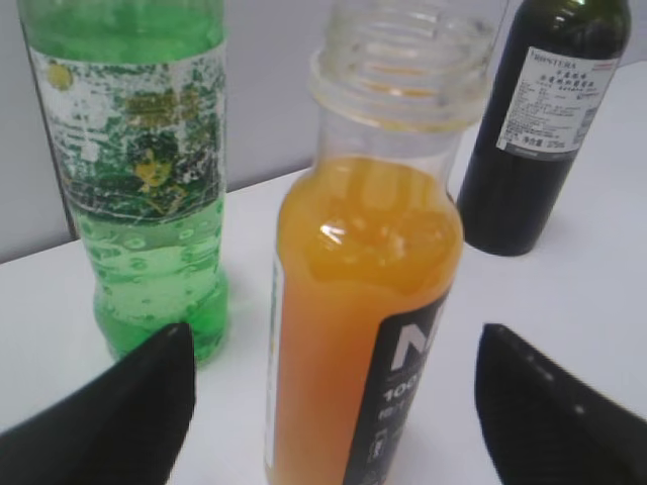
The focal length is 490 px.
### What's the lateral misalignment of the bottle near column 359, row 304 relative to the jaws, in mm?
right: 5mm

### To have my jaws aim straight at the bottle near column 359, row 304, which way in my camera view: up or down?
up

